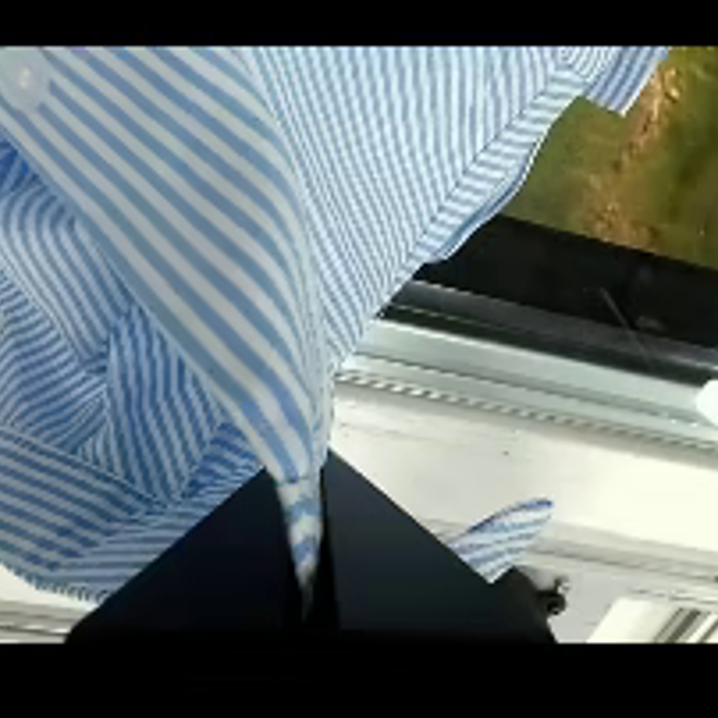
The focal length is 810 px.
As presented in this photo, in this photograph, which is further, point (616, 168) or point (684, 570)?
point (684, 570)

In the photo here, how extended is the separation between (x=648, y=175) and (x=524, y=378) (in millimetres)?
114

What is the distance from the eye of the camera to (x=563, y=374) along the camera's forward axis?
0.428m

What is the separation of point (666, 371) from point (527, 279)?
0.099 m

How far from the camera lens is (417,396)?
42.4cm

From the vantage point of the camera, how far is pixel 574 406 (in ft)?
1.443

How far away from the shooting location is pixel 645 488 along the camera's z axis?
1.568 feet

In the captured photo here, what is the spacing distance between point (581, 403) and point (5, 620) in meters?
0.363

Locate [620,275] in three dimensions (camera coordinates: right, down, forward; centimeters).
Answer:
(12.4, -4.0, 40.0)

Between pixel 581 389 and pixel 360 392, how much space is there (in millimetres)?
116

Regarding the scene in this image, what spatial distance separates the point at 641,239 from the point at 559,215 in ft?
0.141

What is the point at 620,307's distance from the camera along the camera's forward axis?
41.0 cm

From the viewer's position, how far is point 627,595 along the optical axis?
529 mm

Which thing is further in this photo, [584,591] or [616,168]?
[584,591]

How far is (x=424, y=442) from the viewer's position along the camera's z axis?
44.1cm

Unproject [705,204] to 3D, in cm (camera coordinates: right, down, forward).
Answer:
(15.5, -6.9, 38.2)

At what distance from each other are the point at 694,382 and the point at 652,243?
0.092 metres

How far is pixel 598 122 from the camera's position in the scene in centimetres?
35.4

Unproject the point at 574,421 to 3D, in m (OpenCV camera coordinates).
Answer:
(0.115, 0.034, 0.445)

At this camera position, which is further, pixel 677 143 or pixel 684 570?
pixel 684 570

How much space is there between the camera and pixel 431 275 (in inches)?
15.25
